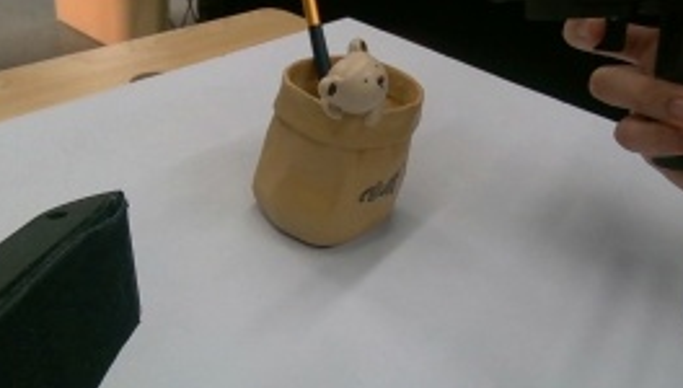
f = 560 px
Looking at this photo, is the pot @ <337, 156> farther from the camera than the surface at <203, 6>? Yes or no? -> No
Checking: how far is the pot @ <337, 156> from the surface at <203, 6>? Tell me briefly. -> Around 1441 millimetres.
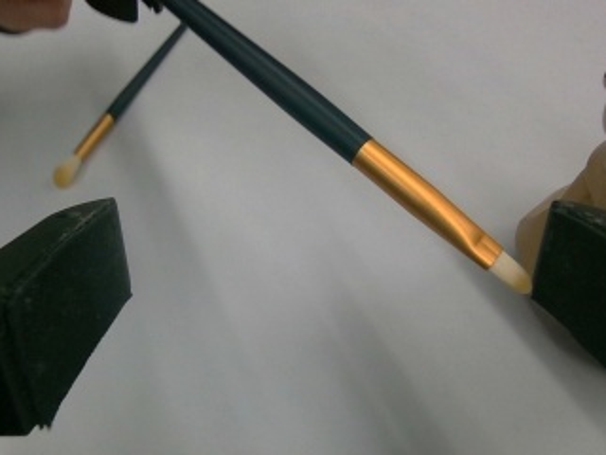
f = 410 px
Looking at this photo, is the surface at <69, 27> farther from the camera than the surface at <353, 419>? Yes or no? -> Yes
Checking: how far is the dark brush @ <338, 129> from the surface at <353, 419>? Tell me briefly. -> Around 122 millimetres.
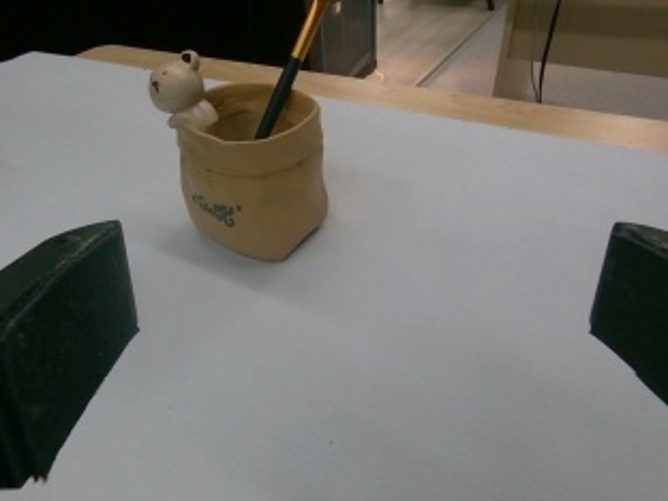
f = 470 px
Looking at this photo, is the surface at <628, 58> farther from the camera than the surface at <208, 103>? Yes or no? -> Yes
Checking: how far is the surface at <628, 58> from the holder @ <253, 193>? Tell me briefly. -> Around 1429 millimetres.
